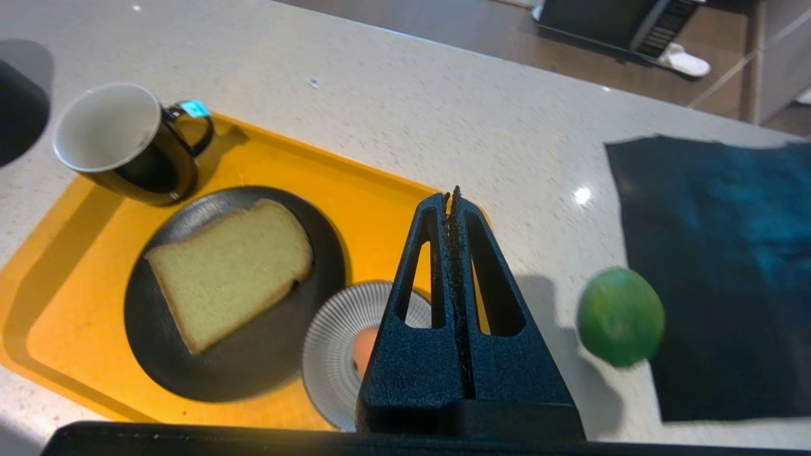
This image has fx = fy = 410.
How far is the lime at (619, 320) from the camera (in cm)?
33.8
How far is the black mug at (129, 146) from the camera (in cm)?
36.8
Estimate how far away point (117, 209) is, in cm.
42.6
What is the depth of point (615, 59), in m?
1.489
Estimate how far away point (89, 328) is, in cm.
38.2
